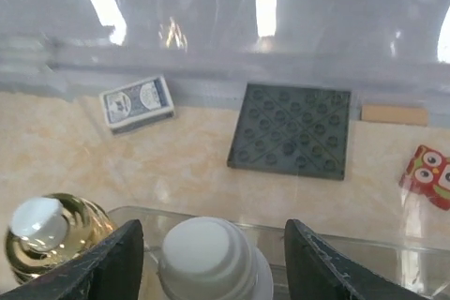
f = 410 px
Q1. Report fingertip-to-white bottle near 215,273 range. Report lengths in centimeters. Number only.
A1. 2.5

